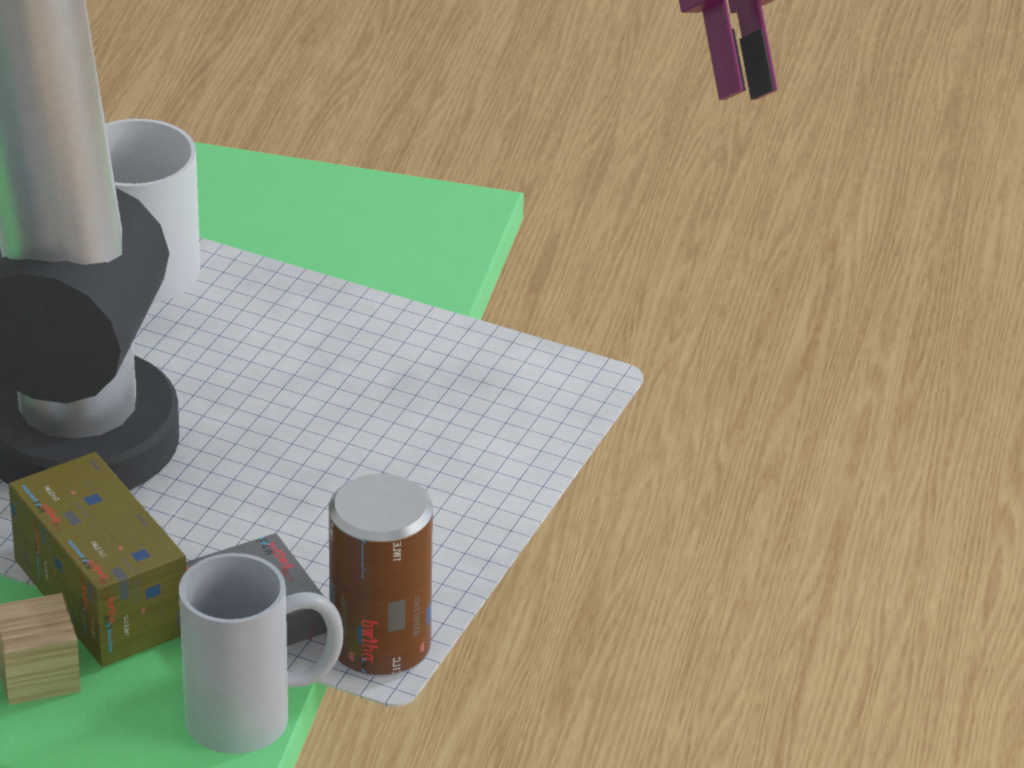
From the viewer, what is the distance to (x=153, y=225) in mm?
2350

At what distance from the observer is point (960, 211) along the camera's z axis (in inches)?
160.63

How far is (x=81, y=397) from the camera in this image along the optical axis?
91.07 inches

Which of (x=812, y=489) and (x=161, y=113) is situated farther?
(x=161, y=113)

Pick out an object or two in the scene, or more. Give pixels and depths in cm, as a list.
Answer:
- box (98, 557): 221.2 cm
- mug (243, 651): 212.1 cm

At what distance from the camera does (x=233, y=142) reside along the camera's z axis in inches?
163.73

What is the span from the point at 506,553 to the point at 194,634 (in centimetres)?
28.5

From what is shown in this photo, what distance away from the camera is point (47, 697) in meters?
2.21

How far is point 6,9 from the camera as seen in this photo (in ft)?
7.08

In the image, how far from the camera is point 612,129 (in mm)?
4202

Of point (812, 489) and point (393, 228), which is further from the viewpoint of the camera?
point (812, 489)

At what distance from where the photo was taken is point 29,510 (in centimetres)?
225.1

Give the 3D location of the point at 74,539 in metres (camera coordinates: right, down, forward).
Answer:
(-0.282, 0.100, 2.225)

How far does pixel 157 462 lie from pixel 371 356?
0.20 meters

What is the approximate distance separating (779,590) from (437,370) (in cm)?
111.1

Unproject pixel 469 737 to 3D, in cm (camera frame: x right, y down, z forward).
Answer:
(-4.1, 34.3, 334.4)

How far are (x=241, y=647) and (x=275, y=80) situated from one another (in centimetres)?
222.3

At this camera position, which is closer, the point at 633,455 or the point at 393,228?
the point at 393,228
